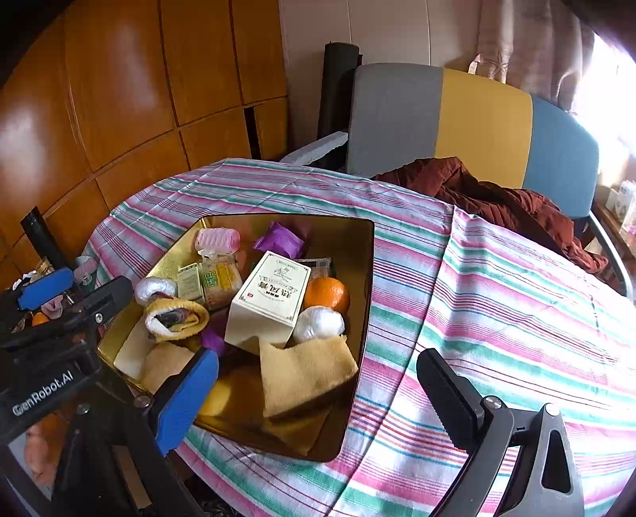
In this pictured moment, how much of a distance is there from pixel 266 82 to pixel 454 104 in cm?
93.9

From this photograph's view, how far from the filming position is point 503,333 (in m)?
0.224

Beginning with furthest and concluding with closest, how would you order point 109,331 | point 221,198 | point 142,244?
point 221,198
point 142,244
point 109,331

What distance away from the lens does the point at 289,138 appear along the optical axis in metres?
1.322

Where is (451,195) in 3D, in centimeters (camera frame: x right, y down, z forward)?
(32.0, -19.7, 49.6)

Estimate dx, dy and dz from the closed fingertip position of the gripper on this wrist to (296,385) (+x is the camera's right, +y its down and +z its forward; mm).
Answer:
(-15, 39, 34)

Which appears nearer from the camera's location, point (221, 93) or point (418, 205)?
point (418, 205)

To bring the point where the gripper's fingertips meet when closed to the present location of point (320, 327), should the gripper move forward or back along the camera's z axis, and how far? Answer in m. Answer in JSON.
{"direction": "forward", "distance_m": 0.057}

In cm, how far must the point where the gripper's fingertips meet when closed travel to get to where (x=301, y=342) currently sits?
5.9

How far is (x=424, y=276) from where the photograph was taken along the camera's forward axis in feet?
0.973

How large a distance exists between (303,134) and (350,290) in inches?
53.49

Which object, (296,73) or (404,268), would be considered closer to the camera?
(404,268)

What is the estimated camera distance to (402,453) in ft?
0.531

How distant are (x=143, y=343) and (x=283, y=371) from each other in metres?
0.186

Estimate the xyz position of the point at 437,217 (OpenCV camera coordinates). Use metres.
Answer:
(0.216, -0.109, 0.392)

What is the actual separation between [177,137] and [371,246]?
0.925 meters

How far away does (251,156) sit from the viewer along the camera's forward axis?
113.9 cm

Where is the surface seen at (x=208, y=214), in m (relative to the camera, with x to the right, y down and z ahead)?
(-0.227, -0.136, 0.469)

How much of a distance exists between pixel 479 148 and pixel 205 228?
37.03 inches

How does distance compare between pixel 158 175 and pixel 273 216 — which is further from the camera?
pixel 158 175

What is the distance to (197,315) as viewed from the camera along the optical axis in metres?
0.221

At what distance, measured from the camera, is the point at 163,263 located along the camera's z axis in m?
0.295

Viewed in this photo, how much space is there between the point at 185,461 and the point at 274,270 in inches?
8.37

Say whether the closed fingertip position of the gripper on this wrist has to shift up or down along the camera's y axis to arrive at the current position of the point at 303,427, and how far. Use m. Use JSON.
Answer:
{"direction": "down", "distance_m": 0.093}

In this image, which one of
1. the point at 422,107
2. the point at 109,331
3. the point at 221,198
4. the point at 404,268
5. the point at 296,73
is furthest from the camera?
the point at 296,73

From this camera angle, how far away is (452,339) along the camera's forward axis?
0.784 feet

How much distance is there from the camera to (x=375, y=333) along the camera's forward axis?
248 mm
